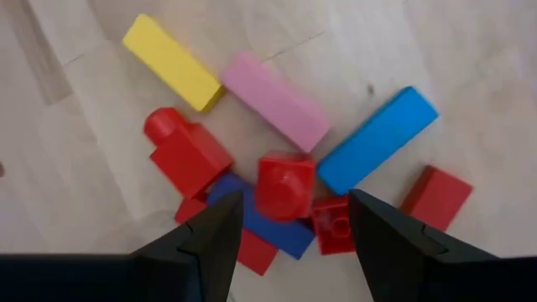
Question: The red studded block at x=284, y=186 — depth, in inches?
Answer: Roughly 5.2 in

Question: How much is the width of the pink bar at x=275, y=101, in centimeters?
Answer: Roughly 2.6 cm

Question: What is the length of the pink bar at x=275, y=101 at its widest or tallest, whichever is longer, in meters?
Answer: Roughly 0.073 m

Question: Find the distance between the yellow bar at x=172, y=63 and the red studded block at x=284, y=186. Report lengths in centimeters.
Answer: Roughly 11.2 cm

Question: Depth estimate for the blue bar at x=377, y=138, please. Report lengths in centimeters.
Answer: Roughly 16.1 cm

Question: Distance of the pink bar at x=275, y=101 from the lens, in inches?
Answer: Roughly 6.7 in

